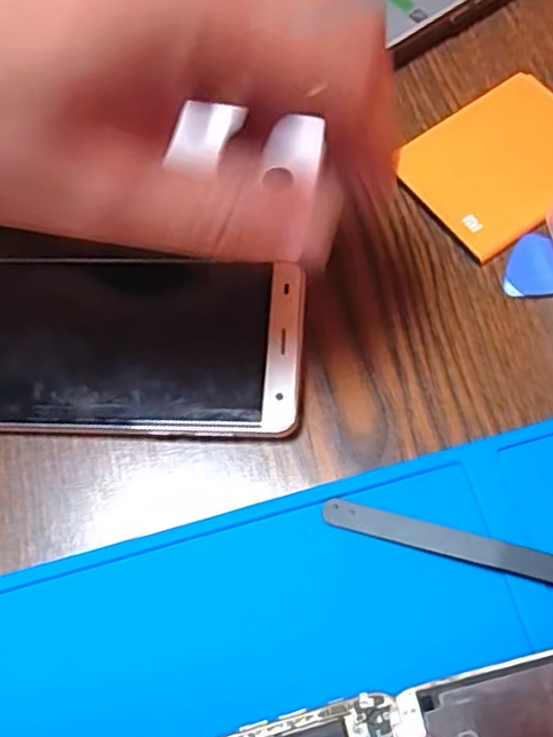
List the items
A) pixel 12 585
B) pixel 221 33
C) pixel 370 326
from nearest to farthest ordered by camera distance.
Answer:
pixel 221 33
pixel 12 585
pixel 370 326

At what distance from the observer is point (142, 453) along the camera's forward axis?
0.249 m

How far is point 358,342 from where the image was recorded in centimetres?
26.0

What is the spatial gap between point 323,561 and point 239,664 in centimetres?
4.3

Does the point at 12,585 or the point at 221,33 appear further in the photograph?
the point at 12,585

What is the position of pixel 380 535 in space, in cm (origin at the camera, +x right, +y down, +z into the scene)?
(3.7, 5.8, 22.3)

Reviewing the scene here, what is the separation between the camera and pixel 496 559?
211mm

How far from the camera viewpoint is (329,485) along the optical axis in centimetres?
23.3

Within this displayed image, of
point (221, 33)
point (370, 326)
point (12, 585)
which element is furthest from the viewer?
point (370, 326)

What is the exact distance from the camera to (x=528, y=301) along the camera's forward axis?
258mm

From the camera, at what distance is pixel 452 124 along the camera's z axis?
295 millimetres

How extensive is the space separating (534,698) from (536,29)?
292 millimetres

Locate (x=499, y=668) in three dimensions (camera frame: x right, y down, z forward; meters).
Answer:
(0.069, 0.093, 0.193)

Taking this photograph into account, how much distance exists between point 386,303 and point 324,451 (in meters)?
0.066

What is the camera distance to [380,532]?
0.731ft

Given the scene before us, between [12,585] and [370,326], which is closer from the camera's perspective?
[12,585]

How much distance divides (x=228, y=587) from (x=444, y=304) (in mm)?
135

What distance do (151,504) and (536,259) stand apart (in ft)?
0.582

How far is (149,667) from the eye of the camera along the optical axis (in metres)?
0.215

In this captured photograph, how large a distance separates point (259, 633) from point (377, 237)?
6.34 inches

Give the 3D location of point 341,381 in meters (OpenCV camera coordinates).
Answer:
(0.026, 0.006, 0.253)

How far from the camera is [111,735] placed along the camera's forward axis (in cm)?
20.5
